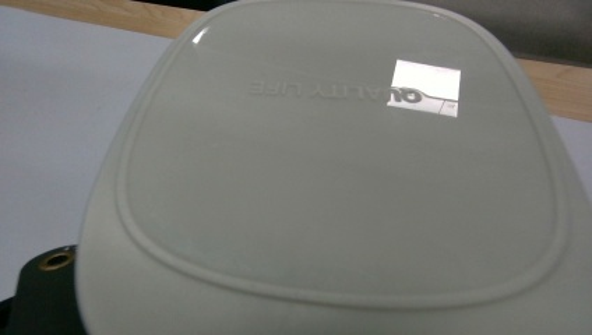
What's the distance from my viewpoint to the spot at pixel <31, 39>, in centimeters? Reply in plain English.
The spot at pixel <31, 39> appears at a camera distance of 28.7 centimeters.
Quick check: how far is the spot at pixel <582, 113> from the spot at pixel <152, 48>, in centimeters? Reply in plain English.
The actual distance between the spot at pixel <582, 113> and the spot at pixel <152, 48> is close to 35.6 centimeters.
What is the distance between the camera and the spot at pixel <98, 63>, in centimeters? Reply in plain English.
From where the picture was taken, the spot at pixel <98, 63> is about 26.0 centimeters away.
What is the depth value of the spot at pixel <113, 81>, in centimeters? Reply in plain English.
The photo places the spot at pixel <113, 81> at a depth of 24.5 centimeters.
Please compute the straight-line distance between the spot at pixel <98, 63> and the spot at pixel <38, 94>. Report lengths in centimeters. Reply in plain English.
The Euclidean distance from the spot at pixel <98, 63> to the spot at pixel <38, 94> measures 5.1 centimeters.
